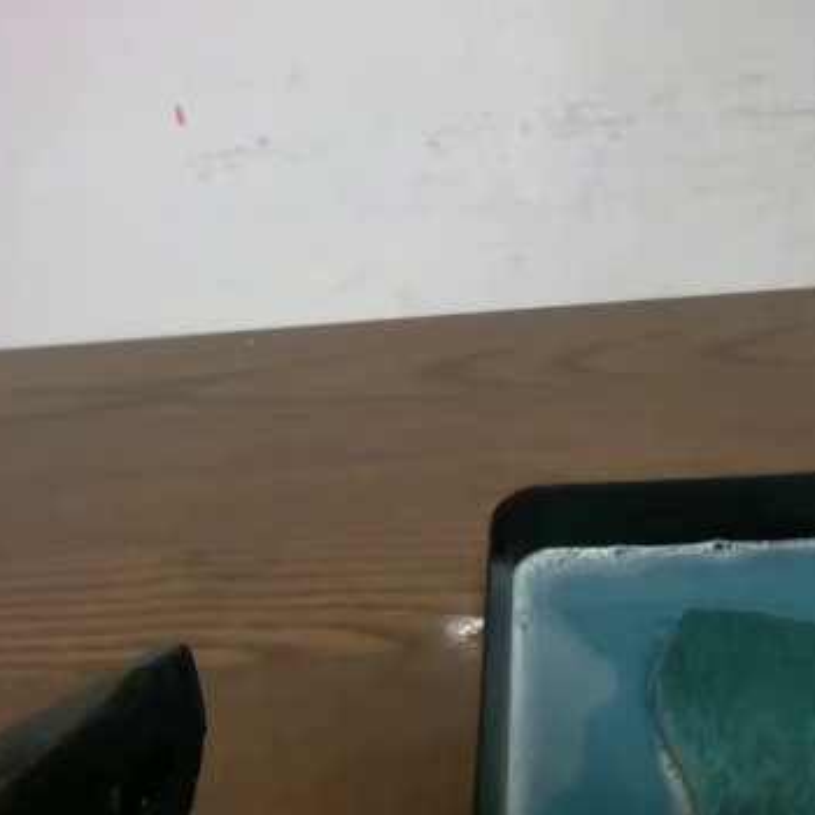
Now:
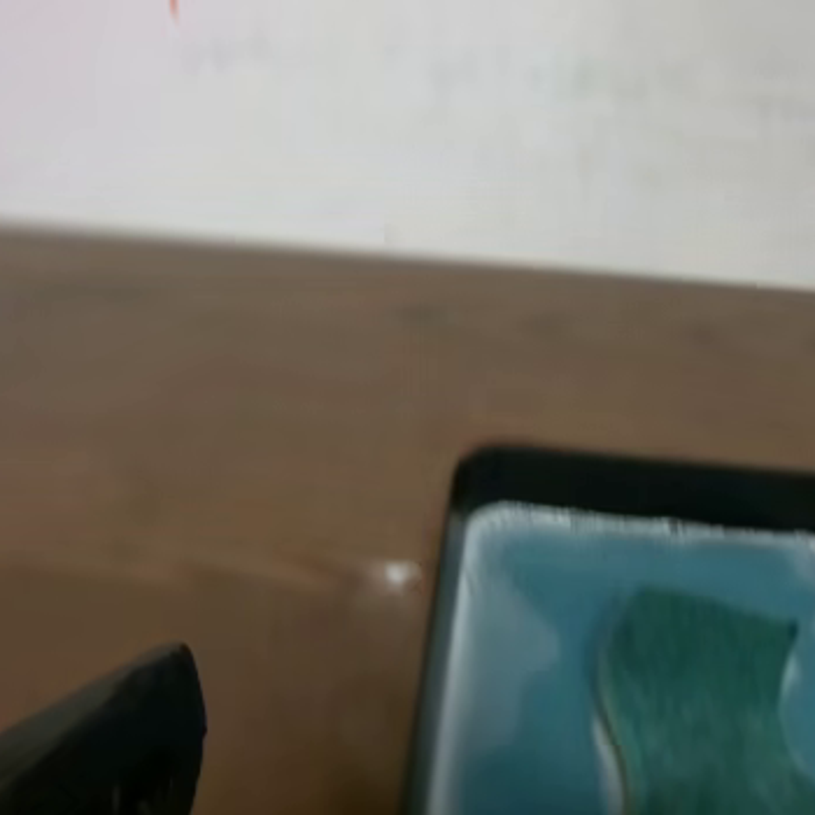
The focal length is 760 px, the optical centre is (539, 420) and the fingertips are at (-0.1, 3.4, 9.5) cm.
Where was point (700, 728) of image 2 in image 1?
[763, 745]
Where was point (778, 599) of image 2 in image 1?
out of view
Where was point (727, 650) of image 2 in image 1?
[783, 662]
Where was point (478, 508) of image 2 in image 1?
[524, 553]
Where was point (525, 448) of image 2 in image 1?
[559, 487]
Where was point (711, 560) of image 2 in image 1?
[760, 572]
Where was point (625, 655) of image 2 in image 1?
[679, 680]
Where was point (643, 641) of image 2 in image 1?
[697, 664]
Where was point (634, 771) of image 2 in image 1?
[703, 798]
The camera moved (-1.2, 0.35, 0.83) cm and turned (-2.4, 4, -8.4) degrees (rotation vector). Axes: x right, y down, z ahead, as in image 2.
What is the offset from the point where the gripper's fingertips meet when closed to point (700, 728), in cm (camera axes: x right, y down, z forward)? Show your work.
In image 1: (763, 745)
Lens distortion: small
Corrected for the turn = (763, 745) rotated by (2.4, -4, 8.4) degrees = (658, 728)
Parallax in x = 658 − 700 = -42 px
Pixels from centre = 658 − 539 = 119 px
Depth = (focal length × move right − pixels from centre × move ahead) / parallax = (760 × (-1.2) − 119 × 0.83) / (-42) = (-912 − 98.77) / (-42) = -1010.77 / (-42) = 24.1 cm
Right of the camera = (x − centre x) × depth / focal length = (700 − 539) × 24.1 / 760 = 5.1 cm
Down from the camera = (y − centre y) × depth / focal length = (728 − 420) × 24.1 / 760 = 9.8 cm
From the fingertips = (right, down, depth) − fingertips = (5.1, 9.8, 24.1) − (-0.1, 3.4, 9.5) = (5.2, 6.4, 14.6) cm
Between the fingers? no
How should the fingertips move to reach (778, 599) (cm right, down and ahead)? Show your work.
In image 1: out of view, so can't triangulate
Estimated depth ≈ 31.9 cm
Right of the camera = (x − centre x) × depth / focal length = (778 − 539) × 31.9 / 760 = 10.0 cm
Down from the camera = (y − centre y) × depth / focal length = (599 − 420) × 31.9 / 760 = 7.5 cm
From the fingertips = (right, down, depth) − fingertips = (10.0, 7.5, 31.9) − (-0.1, 3.4, 9.5) = (10.1, 4.1, 22.4) cm
Between the fingers? no
